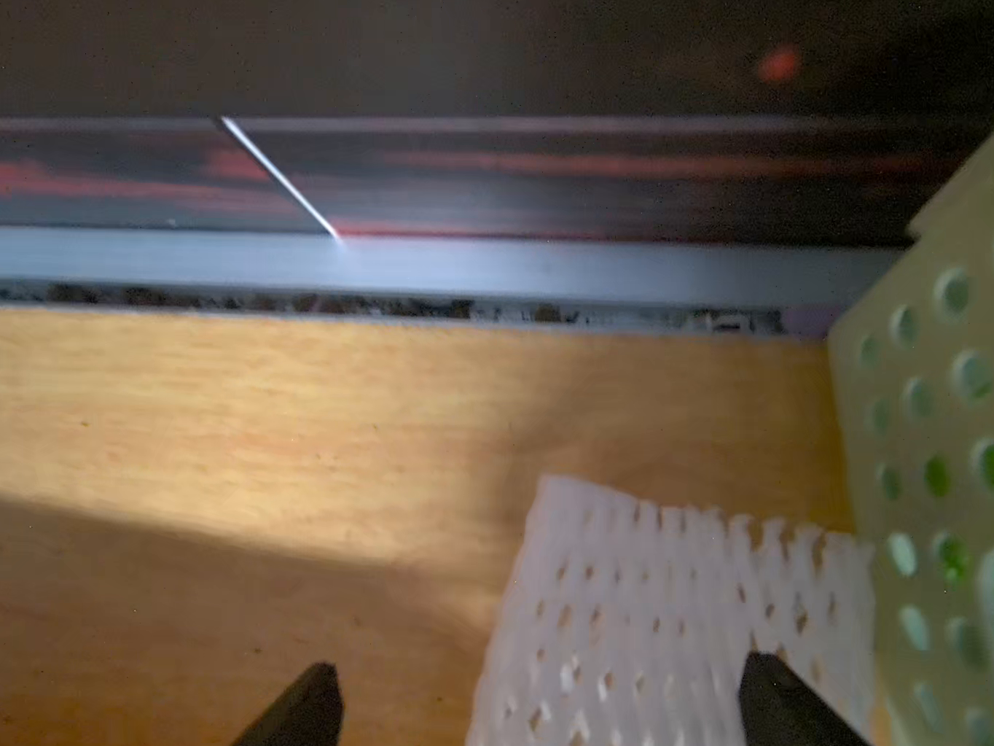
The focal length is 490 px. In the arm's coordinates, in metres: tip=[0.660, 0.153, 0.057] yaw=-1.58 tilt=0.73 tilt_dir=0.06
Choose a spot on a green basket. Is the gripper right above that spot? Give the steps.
Green basket: at (944, 429)
Where the gripper would land: (544, 651)
Gap right in the image ≈ 0.082 m
Gap up in the image ≈ 0.046 m
Image right, in the arm's axes = (cos(yaw), sin(yaw)) = (cos(-1.58), sin(-1.58)) = (-0.009, -1.000)
Image up, in the arm's axes = (-sin(yaw), cos(yaw)) = (1.000, -0.009)
Move = gap right × image right + gap up × image up = 0.082 × (-0.009, -1.000) + 0.046 × (1.000, -0.009) = (0.045, -0.082) m
Target = tip + move = (0.660, 0.153) + (0.045, -0.082) = (0.705, 0.071) m
Distance to move = √(0.045² + (-0.082)²) = 0.094 m
Lined up (within 0.02 m)? 0.094 ≥ 0.02, so no
